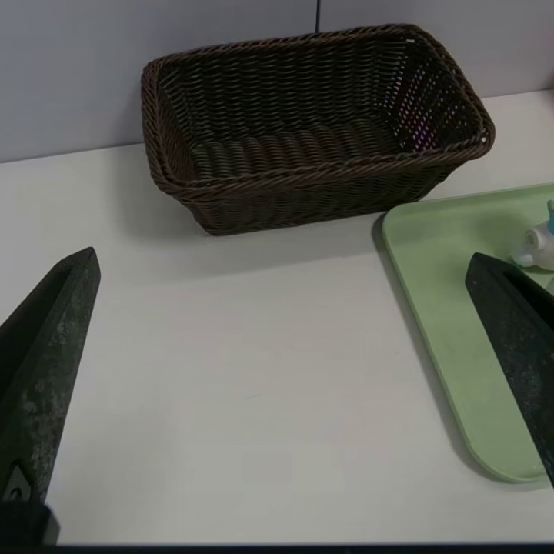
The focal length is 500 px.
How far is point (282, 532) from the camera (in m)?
0.339
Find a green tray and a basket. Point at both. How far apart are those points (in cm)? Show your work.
Green tray: at (439, 229), depth: about 48.5 cm
Basket: at (309, 128), depth: about 56.9 cm
Difference across the image: about 17.0 cm
Depth difference = 56.9 - 48.5 = 8.4 cm
Straight-line distance = sqrt(difference across the image^2 + depth difference^2) = sqrt(17.0^2 + 8.4^2) = 19.0 cm
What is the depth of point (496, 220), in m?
0.488
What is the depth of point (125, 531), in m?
0.345
